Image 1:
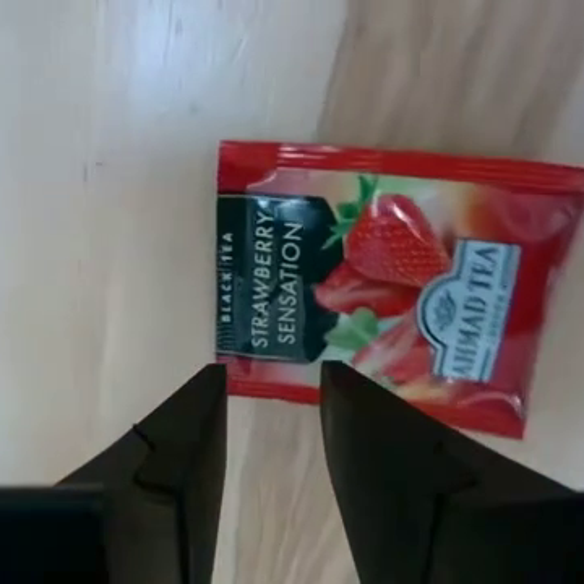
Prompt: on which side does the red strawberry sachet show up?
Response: right

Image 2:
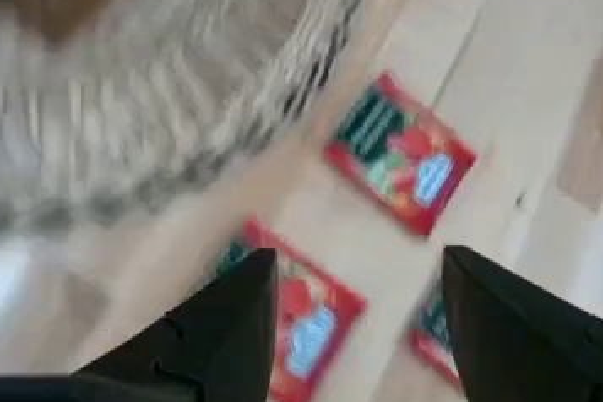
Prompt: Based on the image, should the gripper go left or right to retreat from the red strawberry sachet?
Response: left

